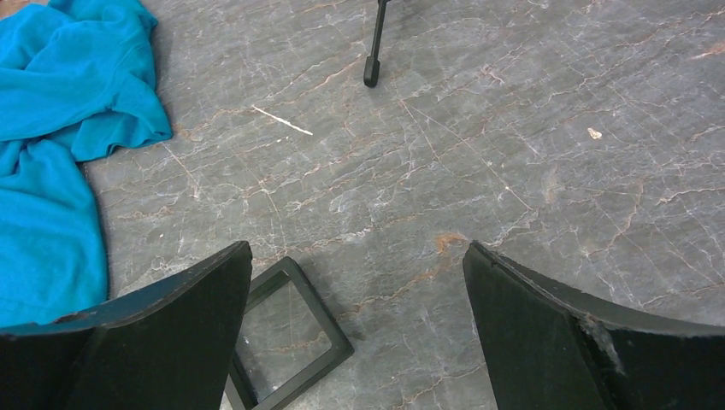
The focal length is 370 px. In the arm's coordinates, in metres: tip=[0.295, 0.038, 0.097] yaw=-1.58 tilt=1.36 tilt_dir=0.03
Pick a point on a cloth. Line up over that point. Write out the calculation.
Cloth: pixel (81, 108)
Going straight down, the gripper lands at: (386, 297)
Offset right in the image ≈ -0.266 m
Offset up in the image ≈ 0.173 m
Image right, in the arm's axes = (cos(yaw), sin(yaw)) = (cos(-1.58), sin(-1.58)) = (-0.009, -1.000)
Image up, in the arm's axes = (-sin(yaw), cos(yaw)) = (1.000, -0.009)
Move = offset right × image right + offset up × image up = -0.266 × (-0.009, -1.000) + 0.173 × (1.000, -0.009) = (0.175, 0.264) m
Target = tip + move = (0.295, 0.038) + (0.175, 0.264) = (0.470, 0.302) m
Length of the move = √(0.175² + 0.264²) = 0.317 m
Lined up before the move (within 0.02 m)? 0.317 ≥ 0.02, so no
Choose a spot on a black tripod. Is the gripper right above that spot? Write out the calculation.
Black tripod: pixel (371, 63)
Going straight down, the gripper lands at: (386, 297)
Offset right in the image ≈ -0.004 m
Offset up in the image ≈ 0.177 m
Image right, in the arm's axes = (cos(yaw), sin(yaw)) = (cos(-1.58), sin(-1.58)) = (-0.009, -1.000)
Image up, in the arm's axes = (-sin(yaw), cos(yaw)) = (1.000, -0.009)
Move = offset right × image right + offset up × image up = -0.004 × (-0.009, -1.000) + 0.177 × (1.000, -0.009) = (0.177, 0.002) m
Target = tip + move = (0.295, 0.038) + (0.177, 0.002) = (0.472, 0.040) m
Length of the move = √(0.177² + 0.002²) = 0.177 m
Lined up (within 0.02 m)? 0.177 ≥ 0.02, so no
